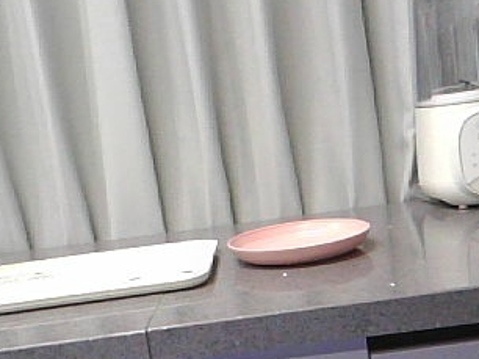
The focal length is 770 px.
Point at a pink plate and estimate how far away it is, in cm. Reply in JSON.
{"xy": [271, 251], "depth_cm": 98.5}
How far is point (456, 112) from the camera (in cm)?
120.2
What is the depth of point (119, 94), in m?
1.364
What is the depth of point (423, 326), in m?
0.808
